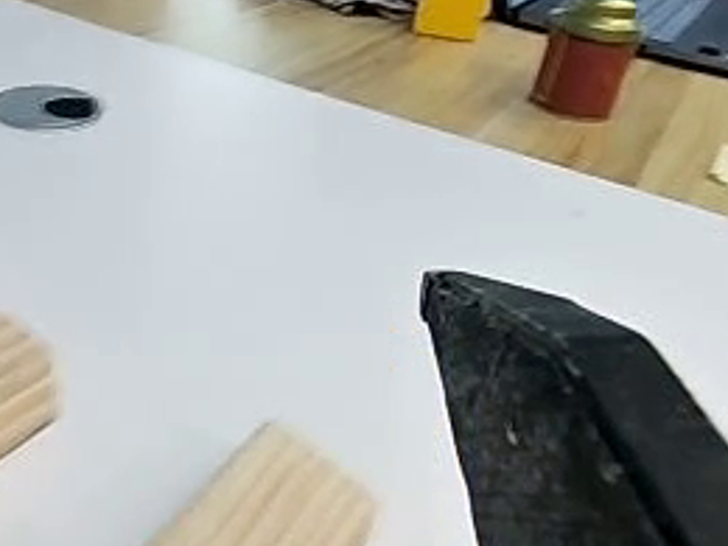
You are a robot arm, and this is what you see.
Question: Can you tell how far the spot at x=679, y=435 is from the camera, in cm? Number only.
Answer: 6.9

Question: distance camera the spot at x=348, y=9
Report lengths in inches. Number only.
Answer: 28.1

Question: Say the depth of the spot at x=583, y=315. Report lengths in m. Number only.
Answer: 0.085

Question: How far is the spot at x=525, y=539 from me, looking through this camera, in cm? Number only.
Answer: 8.1

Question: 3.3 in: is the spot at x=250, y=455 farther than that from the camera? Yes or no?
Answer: Yes

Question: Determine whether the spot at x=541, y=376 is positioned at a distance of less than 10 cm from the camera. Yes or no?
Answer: Yes

